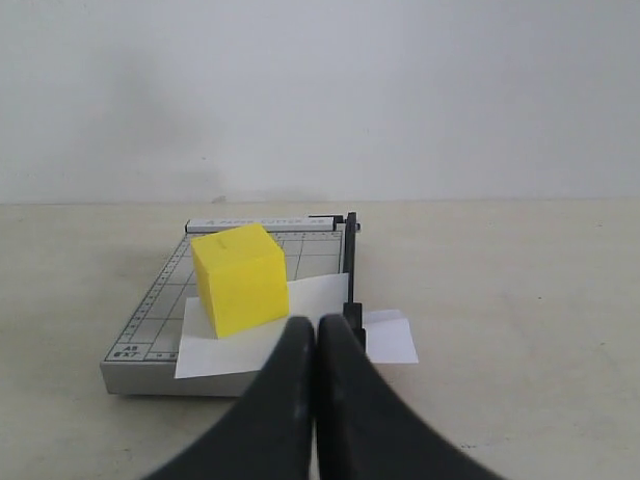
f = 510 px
<question>Compute the norm of the vector from the paper at (x=232, y=352) to pixel (x=102, y=167). A rough figure will do.</question>
<answer>about 44 cm</answer>
<question>Which is further into the scene, the paper at (x=232, y=352) or pixel (x=92, y=149)?</question>
<answer>pixel (x=92, y=149)</answer>
<question>Tell me how much more distant pixel (x=342, y=69) is than pixel (x=108, y=307). A rough figure will do.</question>
<answer>about 9 cm</answer>
<question>Let me know the depth of pixel (x=430, y=221). A rough figure will do.</question>
<answer>about 64 cm</answer>
<question>Judging by depth only, is pixel (x=102, y=167) nearer to the viewer than pixel (x=473, y=363)? Return a boolean.</question>
<answer>false</answer>
<question>How far into the scene is pixel (x=52, y=342), counting from the camera? A rough figure will do.</question>
<answer>about 48 cm</answer>
<question>Measure pixel (x=342, y=69) to pixel (x=473, y=363), straight line. A rough figure will do.</question>
<answer>about 37 cm</answer>
